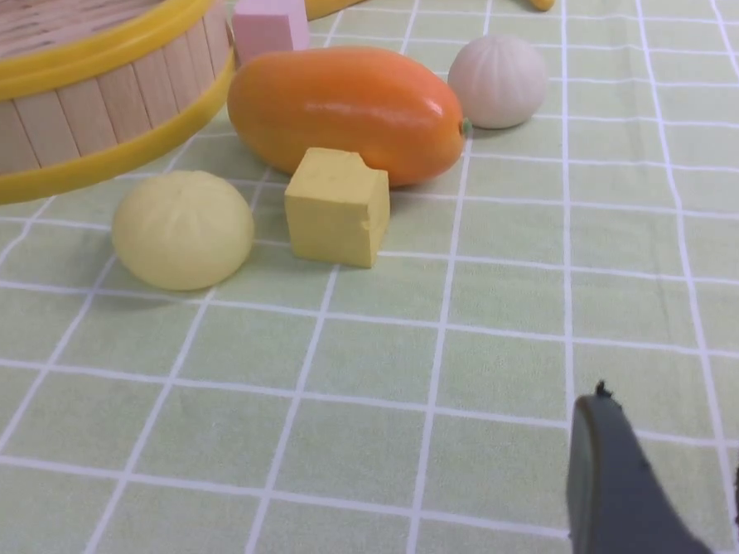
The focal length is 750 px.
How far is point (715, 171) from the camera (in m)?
0.346
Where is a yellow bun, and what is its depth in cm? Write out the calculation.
Pixel: (182, 228)
Edges: (111, 231), (254, 231)
Apparent span = 254 - 111 = 143 px
True span ≈ 5.5 cm
Distance = focal length × true span / apparent span = 750 × 5.5 / 143 = 28.8 cm
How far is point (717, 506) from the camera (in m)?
0.226
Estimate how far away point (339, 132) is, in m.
0.319
